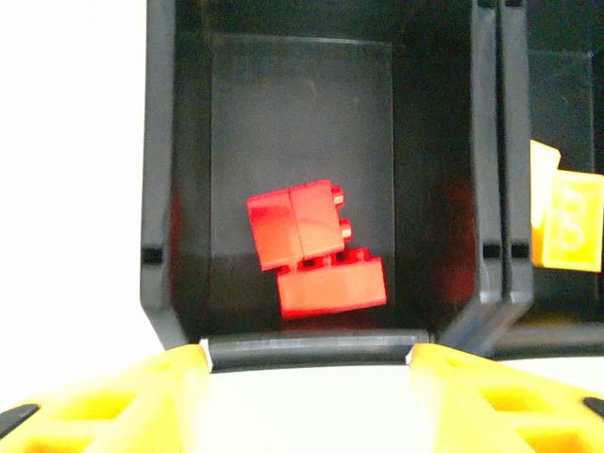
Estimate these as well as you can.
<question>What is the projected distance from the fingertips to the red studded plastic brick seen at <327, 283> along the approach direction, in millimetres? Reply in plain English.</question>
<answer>In the pointing direction, the distance still to close between the jaws and the red studded plastic brick seen at <327, 283> is 69 millimetres.</answer>
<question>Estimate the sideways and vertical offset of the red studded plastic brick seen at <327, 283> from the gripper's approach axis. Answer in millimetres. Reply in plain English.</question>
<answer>The alignment correction needed for the red studded plastic brick seen at <327, 283> in the gripper's own frame is 9 millimetres to the right and 23 millimetres down.</answer>
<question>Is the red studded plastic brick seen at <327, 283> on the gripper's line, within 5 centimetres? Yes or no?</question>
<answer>Yes</answer>
